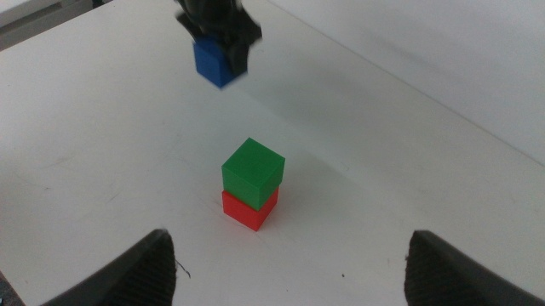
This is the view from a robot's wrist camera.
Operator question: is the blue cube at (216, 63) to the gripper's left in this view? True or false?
true
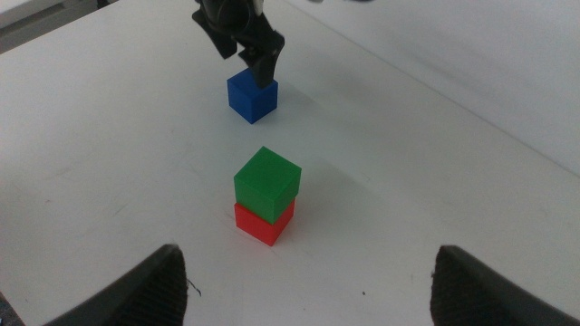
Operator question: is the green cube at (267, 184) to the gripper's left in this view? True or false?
true
